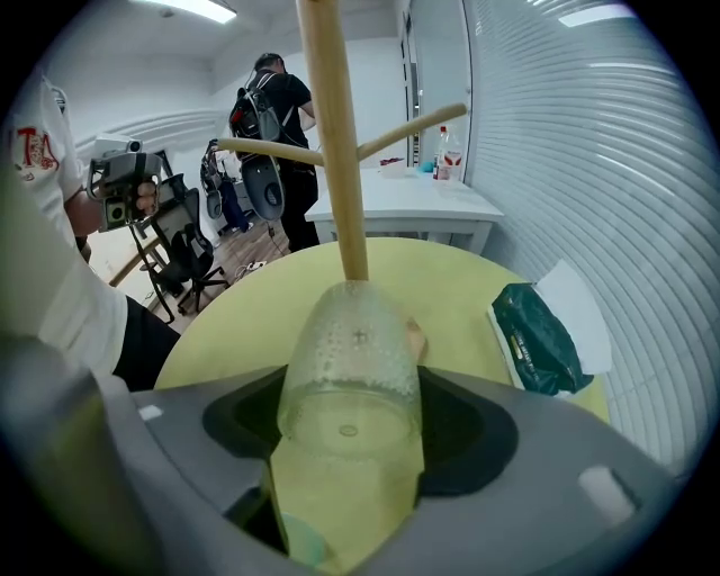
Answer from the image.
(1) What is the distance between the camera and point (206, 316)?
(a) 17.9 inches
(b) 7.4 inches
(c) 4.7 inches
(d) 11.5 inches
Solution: (d)
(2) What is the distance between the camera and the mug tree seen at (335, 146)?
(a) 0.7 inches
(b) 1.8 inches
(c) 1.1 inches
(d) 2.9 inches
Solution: (d)
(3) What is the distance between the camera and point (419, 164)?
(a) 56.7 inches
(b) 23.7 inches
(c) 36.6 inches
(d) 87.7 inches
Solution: (a)
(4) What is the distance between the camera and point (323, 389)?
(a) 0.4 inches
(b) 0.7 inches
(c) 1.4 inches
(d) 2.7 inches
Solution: (d)
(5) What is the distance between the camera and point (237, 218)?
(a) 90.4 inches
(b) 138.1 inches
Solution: (a)
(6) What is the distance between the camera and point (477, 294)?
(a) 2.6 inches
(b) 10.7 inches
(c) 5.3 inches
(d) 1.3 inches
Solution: (b)
